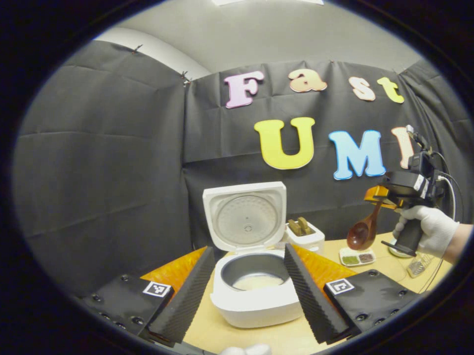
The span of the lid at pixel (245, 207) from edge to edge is 10.1 in.
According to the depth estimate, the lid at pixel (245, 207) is 18.8 in from the camera.
